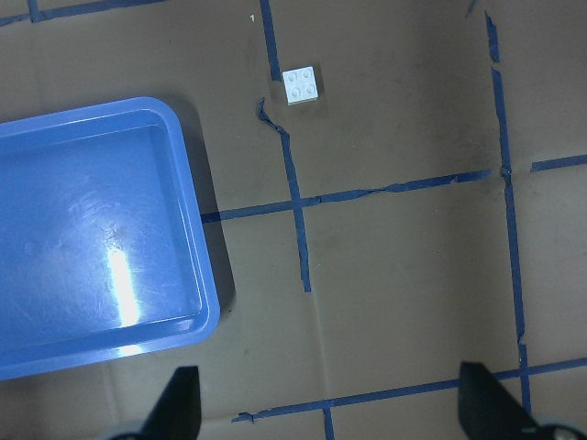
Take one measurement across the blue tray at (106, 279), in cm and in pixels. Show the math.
Physical size: about 26.1 cm
Edges: (65, 112), (112, 359)
Size in pixels = sqrt((112 - 65)^2 + (359 - 112)^2) = 251 px
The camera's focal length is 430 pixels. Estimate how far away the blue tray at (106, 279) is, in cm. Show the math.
Distance = focal length * physical size / size in pixels = 430 * 26.1 / 251 = 44.7 cm
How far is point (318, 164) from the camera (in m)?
0.467
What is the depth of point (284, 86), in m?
0.457
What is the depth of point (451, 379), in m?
0.499
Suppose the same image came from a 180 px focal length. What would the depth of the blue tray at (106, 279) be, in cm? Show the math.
Distance = focal length * physical size / size in pixels = 180 * 26.1 / 251 = 18.7 cm
